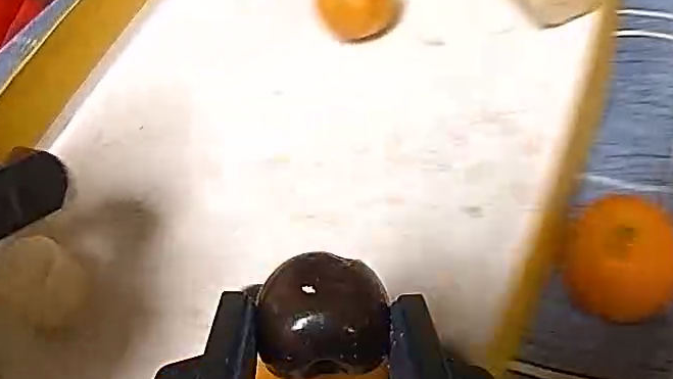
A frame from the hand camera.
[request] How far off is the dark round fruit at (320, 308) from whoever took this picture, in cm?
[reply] 11.5 centimetres
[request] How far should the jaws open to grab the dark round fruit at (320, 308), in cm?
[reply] 2.5 centimetres
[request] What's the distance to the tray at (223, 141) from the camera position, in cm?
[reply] 25.7 centimetres
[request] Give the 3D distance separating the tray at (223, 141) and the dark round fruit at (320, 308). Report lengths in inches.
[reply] 5.9 inches
